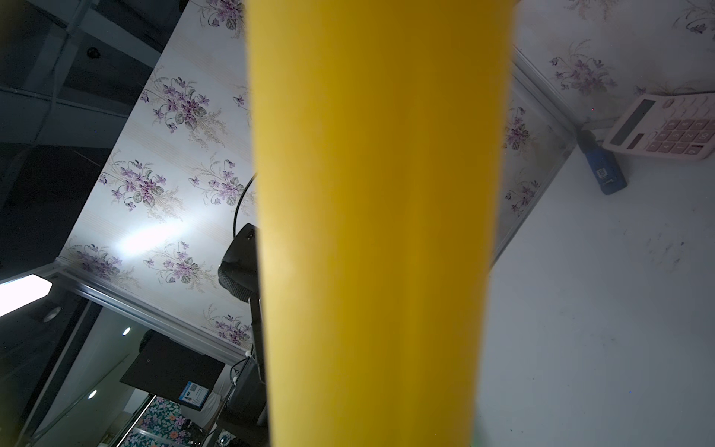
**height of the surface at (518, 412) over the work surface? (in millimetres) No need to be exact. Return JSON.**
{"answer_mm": 0}

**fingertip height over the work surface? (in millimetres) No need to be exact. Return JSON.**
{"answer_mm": 447}

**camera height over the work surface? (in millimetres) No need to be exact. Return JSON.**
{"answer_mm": 495}

